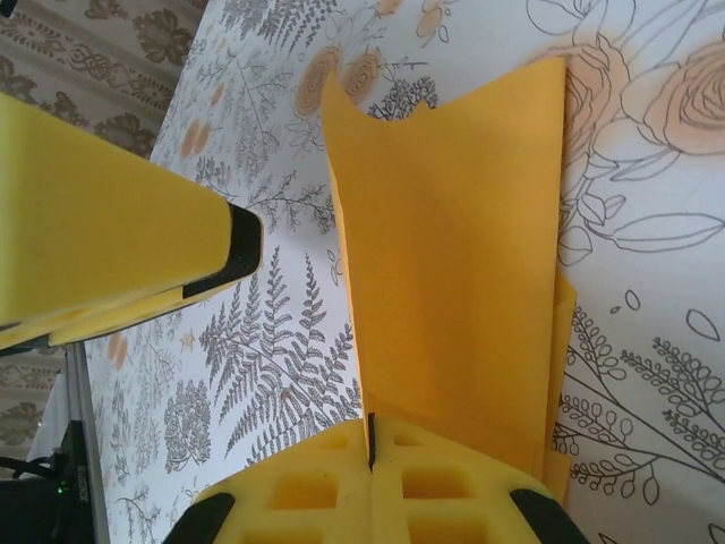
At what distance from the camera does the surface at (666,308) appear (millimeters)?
89
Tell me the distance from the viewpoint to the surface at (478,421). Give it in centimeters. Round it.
11
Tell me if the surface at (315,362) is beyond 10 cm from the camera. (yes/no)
Yes.
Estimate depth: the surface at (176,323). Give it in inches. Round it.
12
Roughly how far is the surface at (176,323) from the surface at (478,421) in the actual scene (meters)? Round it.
0.25
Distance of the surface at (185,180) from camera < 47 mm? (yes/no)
No.
